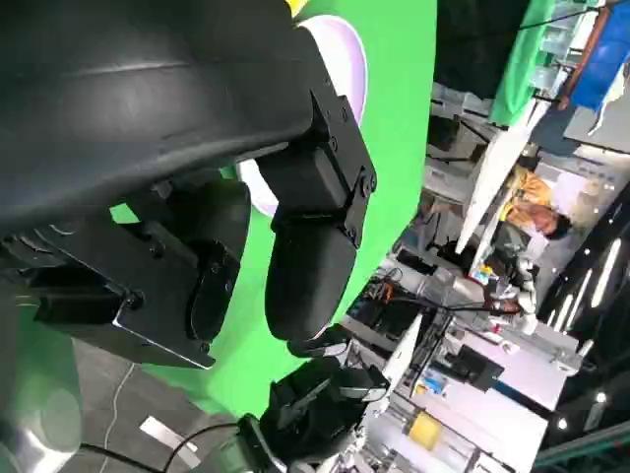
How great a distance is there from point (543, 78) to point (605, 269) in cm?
370.3

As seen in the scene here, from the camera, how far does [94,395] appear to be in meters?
1.252

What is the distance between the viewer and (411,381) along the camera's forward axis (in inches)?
99.52

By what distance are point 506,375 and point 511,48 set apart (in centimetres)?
259.6

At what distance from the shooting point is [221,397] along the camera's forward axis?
50.6cm

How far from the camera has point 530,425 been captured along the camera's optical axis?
2.644m

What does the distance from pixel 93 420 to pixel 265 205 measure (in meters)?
1.310

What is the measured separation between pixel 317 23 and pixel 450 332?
9.168 ft

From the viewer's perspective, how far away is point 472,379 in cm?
266.4

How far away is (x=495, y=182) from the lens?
1.542 meters

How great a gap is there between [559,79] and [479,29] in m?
0.237

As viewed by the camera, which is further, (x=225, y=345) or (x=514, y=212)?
(x=514, y=212)

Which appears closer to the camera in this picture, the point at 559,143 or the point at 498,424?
the point at 559,143

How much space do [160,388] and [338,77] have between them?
1.472 meters

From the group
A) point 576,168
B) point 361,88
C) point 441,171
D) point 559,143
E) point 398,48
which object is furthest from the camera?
point 576,168

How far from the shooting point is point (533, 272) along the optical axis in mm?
2778

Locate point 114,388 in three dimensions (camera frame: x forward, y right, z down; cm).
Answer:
(131.1, -70.2, 51.6)

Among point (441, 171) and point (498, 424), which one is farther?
point (498, 424)

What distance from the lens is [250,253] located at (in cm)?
42.8

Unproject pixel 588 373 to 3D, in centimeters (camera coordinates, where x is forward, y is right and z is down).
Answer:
(344.7, 240.7, 122.7)

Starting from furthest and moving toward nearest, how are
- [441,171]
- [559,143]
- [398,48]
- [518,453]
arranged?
[518,453] → [559,143] → [441,171] → [398,48]

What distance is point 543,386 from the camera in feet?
9.020

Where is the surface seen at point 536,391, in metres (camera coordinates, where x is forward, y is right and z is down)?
(2.744, 1.547, 1.102)
